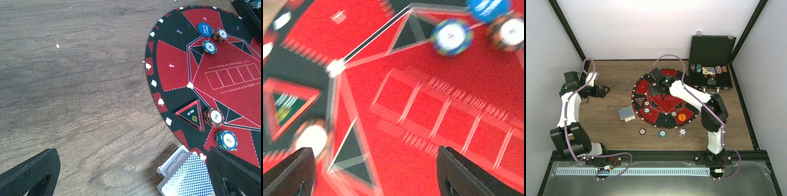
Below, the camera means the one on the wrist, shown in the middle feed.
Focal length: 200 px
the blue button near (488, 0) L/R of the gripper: right
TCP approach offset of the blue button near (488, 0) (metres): 0.183
